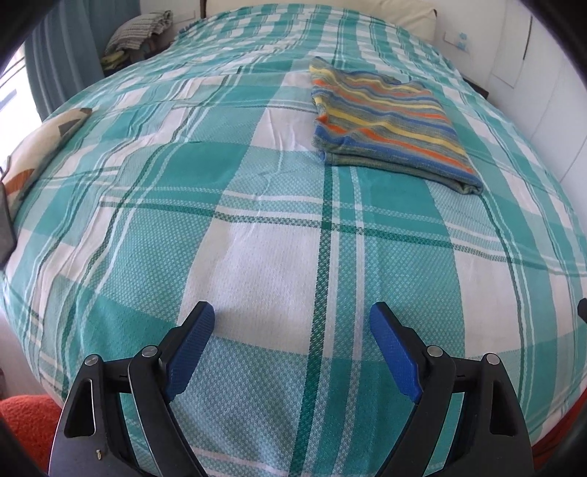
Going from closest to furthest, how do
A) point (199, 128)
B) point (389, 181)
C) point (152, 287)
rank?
point (152, 287) < point (389, 181) < point (199, 128)

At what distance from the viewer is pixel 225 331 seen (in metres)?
0.11

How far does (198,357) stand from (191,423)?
0.156ft

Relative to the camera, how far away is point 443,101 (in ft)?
1.01

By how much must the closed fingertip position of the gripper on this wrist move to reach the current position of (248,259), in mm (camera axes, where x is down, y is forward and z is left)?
(-25, 1, 24)

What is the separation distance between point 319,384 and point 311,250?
0.08 metres

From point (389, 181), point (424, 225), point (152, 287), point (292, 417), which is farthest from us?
point (389, 181)

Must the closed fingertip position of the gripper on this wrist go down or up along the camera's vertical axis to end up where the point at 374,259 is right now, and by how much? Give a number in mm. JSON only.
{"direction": "up", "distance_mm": 25}

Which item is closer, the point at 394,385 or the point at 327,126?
the point at 394,385

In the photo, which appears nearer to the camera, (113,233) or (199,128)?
(113,233)

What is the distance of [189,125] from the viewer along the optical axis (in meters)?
0.22

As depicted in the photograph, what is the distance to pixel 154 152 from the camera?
0.19m

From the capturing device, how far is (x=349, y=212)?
0.498 ft

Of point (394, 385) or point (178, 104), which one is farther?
point (178, 104)

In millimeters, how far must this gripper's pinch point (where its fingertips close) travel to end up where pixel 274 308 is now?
16

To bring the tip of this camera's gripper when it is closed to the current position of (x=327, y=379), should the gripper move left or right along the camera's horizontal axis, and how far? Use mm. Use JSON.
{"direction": "right", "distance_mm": 19}

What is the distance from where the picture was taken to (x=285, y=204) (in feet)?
0.51

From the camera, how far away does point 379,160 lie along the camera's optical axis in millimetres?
183

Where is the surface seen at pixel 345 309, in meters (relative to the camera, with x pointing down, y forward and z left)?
(0.036, 0.116, -0.030)

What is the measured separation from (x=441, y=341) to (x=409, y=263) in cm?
5.4

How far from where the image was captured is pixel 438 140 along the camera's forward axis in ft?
0.63

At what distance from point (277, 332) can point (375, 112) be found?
9.45 inches

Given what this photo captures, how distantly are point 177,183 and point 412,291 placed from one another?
19.1 centimetres

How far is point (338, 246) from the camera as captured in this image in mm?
137

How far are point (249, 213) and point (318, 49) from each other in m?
0.75

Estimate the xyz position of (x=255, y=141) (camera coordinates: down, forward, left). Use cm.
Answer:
(-9.7, 20.0, 3.3)

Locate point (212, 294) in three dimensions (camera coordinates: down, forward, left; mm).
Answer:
(29, 120, 44)
